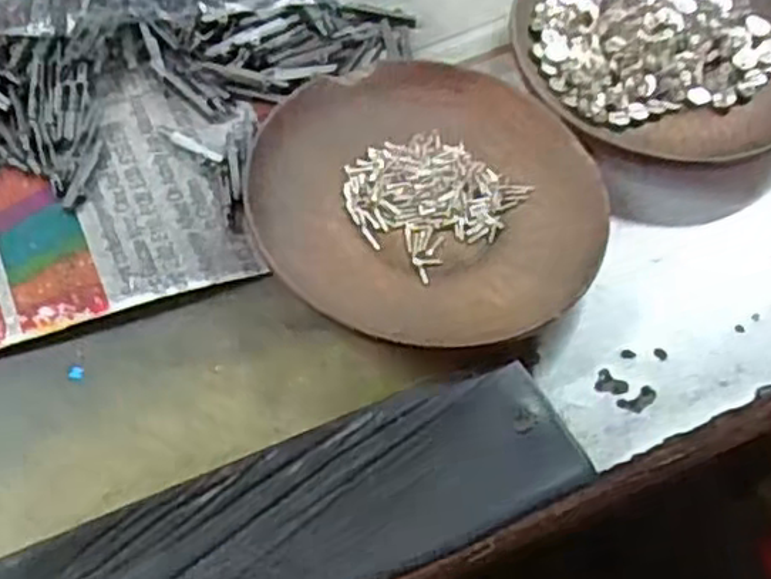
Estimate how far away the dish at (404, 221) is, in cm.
30.0
